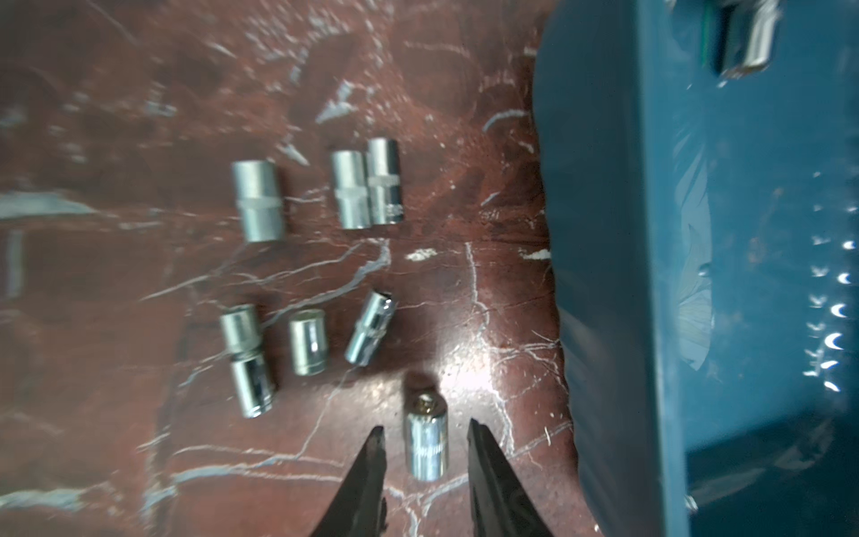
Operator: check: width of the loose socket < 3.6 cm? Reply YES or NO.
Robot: YES
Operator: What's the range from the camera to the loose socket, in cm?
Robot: 11.8 cm, roughly.
